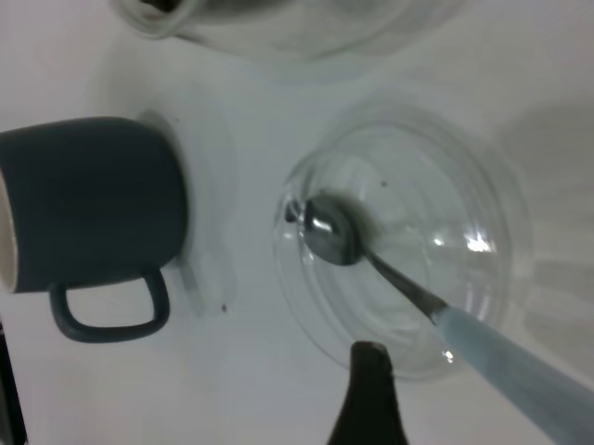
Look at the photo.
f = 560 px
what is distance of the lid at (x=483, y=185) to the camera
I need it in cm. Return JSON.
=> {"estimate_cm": 16.3}
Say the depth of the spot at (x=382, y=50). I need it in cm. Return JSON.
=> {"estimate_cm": 18.3}
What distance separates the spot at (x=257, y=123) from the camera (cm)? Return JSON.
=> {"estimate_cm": 24.4}
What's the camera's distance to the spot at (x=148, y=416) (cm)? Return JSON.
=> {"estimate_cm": 41.2}
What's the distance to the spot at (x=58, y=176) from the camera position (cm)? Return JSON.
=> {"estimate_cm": 26.5}
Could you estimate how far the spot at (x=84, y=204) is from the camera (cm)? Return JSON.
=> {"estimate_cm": 26.9}
